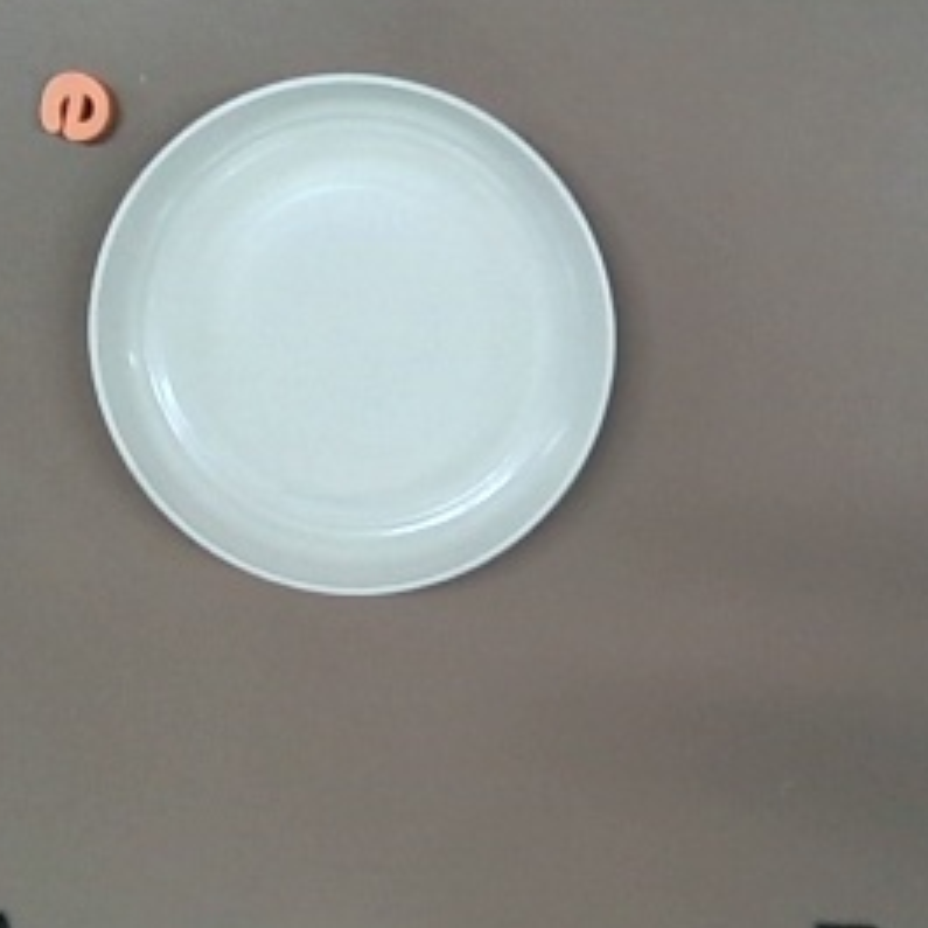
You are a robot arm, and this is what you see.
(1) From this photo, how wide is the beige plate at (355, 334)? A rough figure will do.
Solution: approx. 8 inches
